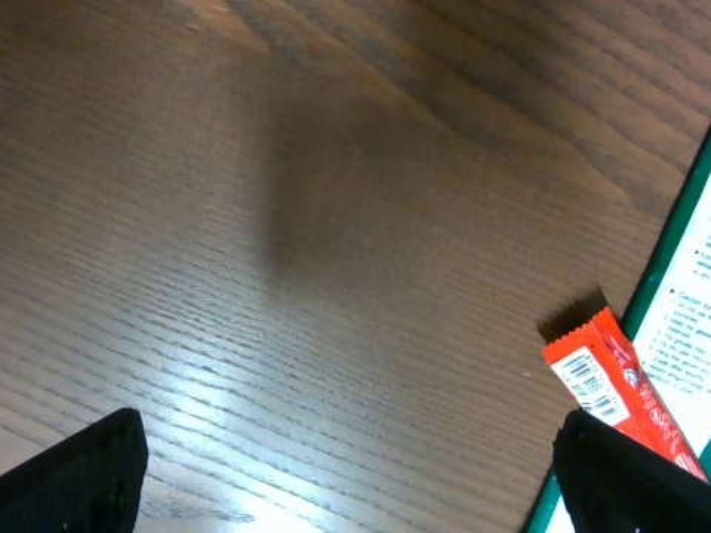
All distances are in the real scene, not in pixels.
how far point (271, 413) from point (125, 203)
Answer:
10.4 cm
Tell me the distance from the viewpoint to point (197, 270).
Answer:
19.3 cm
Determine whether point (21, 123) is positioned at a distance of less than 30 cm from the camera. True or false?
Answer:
true
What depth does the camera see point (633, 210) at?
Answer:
20.3 cm
